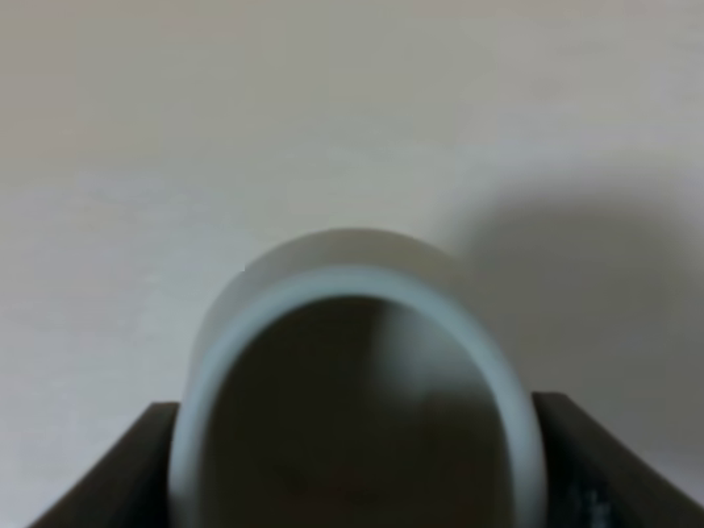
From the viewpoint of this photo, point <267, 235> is 19.2cm away.
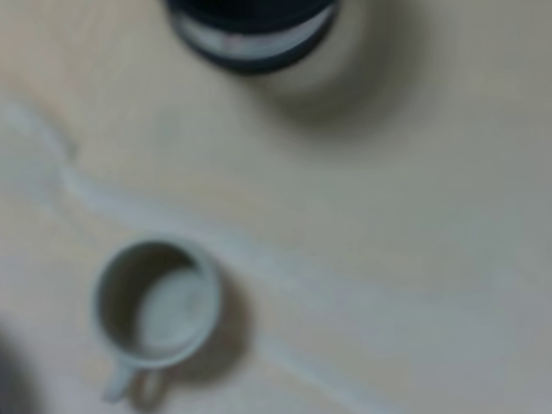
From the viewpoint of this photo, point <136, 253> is 40.7cm away.
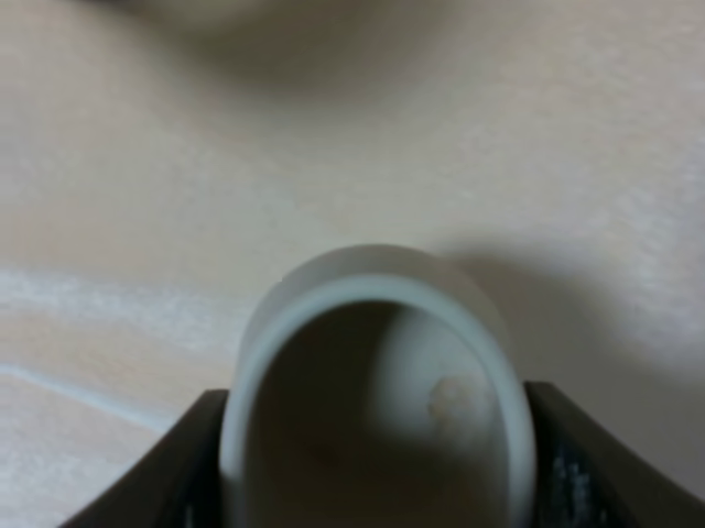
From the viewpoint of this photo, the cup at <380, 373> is 12.8cm away.
